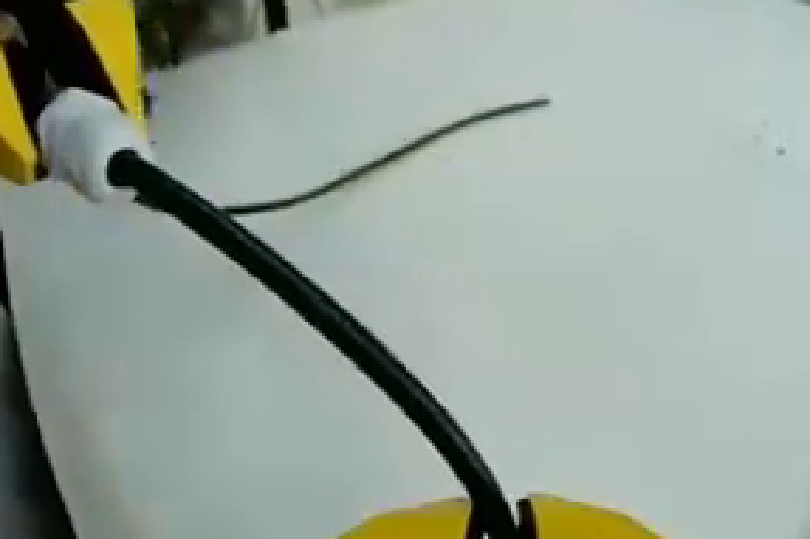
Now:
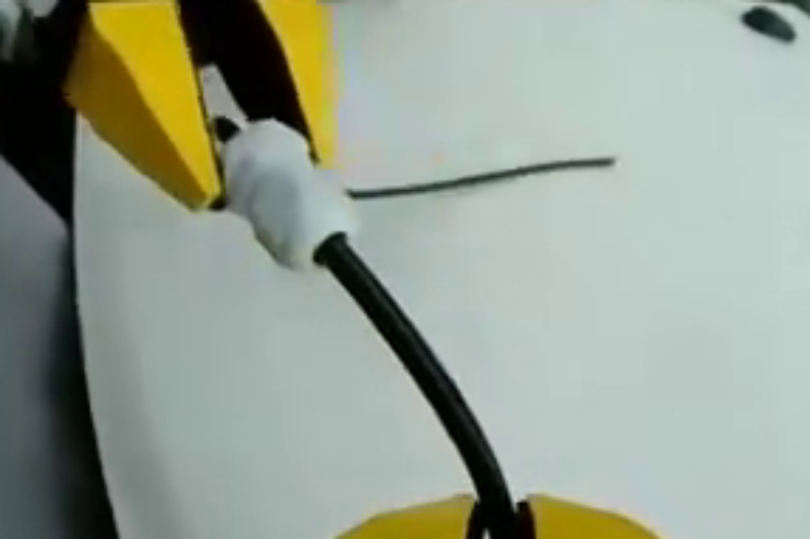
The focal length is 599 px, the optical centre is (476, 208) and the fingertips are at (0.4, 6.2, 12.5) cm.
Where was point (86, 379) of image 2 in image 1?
[46, 453]
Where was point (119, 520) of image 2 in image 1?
out of view
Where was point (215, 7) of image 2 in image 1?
[47, 30]
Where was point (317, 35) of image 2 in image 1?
[124, 25]
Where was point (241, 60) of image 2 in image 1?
[60, 59]
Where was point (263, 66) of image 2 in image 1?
[85, 61]
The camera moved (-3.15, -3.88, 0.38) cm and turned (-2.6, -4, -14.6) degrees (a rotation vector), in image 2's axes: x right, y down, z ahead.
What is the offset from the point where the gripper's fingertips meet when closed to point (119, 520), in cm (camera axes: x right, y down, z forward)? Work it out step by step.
Match in image 1: out of view, so can't triangulate
Estimated depth ≈ 21.5 cm
Right of the camera ≈ -16.7 cm
Down from the camera ≈ 14.6 cm
From the fingertips = (right, down, depth) − fingertips = (-16.7, 14.6, 21.5) − (0.4, 6.2, 12.5) = (-17.1, 8.4, 9.0) cm
Between the fingers? no
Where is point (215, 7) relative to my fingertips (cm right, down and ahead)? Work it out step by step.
Match in image 1: (47, 30)
Lens distortion: too large to triangulate
Estimated depth ≈ 14.4 cm
Right of the camera ≈ -7.0 cm
Down from the camera ≈ -5.4 cm
From the fingertips = (right, down, depth) − fingertips = (-7.0, -5.4, 14.4) − (0.4, 6.2, 12.5) = (-7.4, -11.6, 1.9) cm
Between the fingers? no
